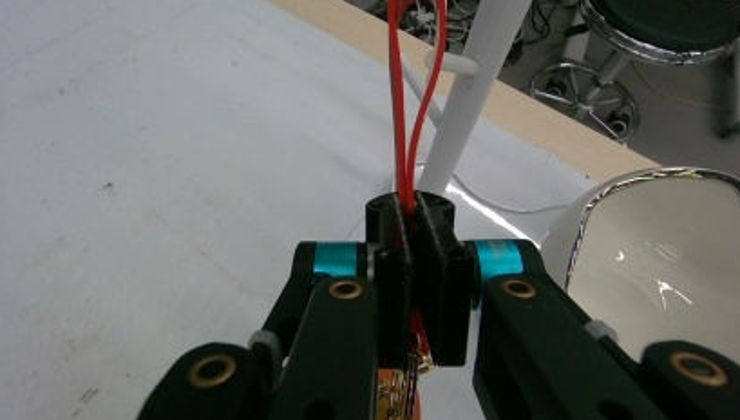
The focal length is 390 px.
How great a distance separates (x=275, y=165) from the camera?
31.1 centimetres

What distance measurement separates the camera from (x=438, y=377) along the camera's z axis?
243mm

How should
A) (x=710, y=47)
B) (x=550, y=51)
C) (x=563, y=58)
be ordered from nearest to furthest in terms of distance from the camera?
(x=710, y=47) → (x=563, y=58) → (x=550, y=51)

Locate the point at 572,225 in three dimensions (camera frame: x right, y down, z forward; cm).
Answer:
(10.9, 0.8, 21.2)

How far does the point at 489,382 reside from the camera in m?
0.07

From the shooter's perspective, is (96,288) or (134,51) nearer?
(96,288)

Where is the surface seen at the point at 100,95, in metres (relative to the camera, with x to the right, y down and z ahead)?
(-0.231, -0.099, 0.332)

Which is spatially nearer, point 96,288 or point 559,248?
point 559,248

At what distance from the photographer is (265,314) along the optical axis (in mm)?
252

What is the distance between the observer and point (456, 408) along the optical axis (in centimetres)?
23.6

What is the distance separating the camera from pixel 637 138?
1.37m

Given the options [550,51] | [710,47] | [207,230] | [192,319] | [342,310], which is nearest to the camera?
[342,310]

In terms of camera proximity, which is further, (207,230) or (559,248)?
(207,230)

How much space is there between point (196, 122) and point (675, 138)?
1625 mm

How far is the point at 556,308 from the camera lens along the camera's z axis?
2.57 inches

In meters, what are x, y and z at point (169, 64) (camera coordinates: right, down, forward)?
(-0.184, -0.134, 0.357)

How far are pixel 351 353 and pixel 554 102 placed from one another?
1462 mm

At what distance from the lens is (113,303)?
0.807 feet

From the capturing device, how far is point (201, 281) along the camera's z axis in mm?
258

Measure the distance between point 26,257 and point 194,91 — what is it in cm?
17.7

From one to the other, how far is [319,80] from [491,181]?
18.0 cm

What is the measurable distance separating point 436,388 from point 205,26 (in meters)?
0.39

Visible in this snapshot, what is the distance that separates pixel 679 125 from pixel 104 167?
1750 mm
